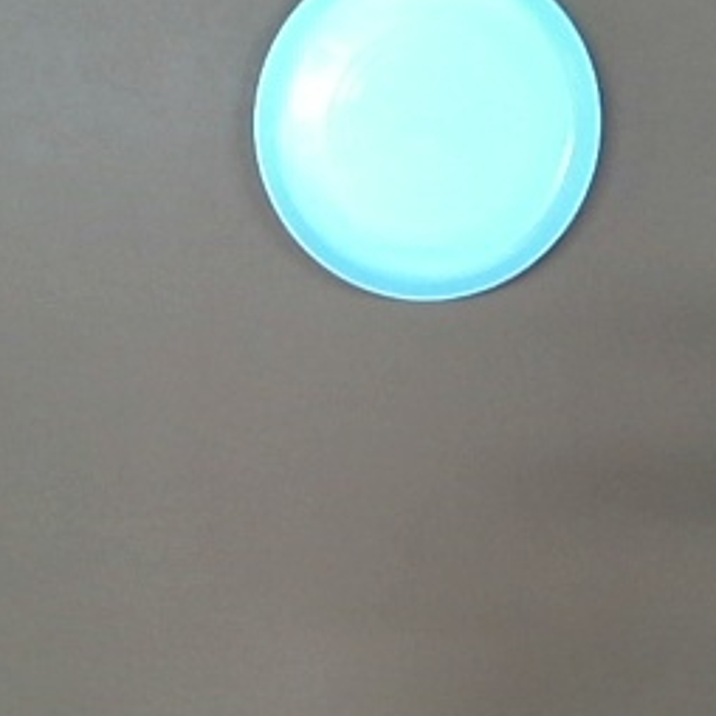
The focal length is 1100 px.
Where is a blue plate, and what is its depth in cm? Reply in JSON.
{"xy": [429, 100], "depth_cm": 58.8}
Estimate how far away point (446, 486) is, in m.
0.64
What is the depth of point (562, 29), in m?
0.57
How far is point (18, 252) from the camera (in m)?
0.63
